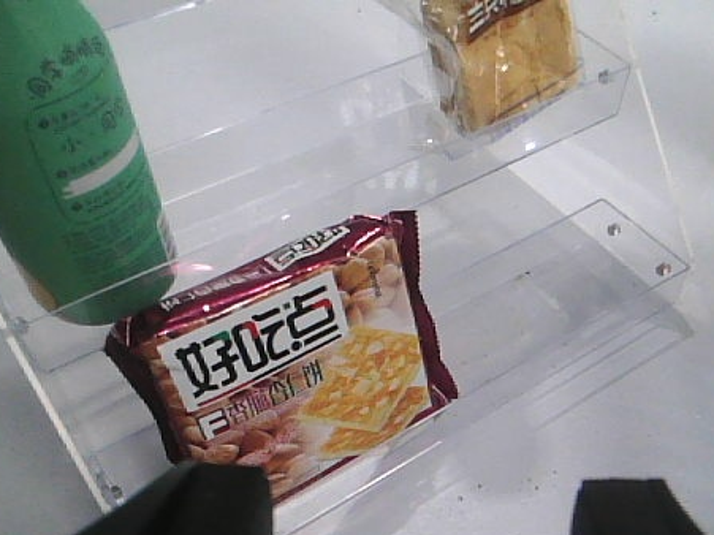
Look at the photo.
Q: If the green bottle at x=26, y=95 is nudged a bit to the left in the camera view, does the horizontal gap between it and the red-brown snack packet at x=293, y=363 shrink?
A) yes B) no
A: B) no
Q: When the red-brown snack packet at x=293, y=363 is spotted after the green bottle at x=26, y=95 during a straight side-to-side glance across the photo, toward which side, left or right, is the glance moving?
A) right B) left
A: A) right
